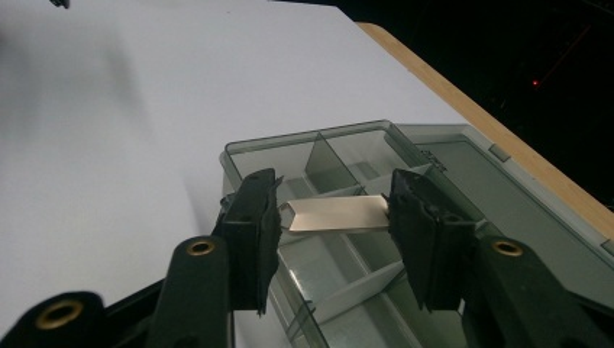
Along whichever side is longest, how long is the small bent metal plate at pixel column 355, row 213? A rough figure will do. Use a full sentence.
Physically, the small bent metal plate at pixel column 355, row 213 is about 30 mm in length.
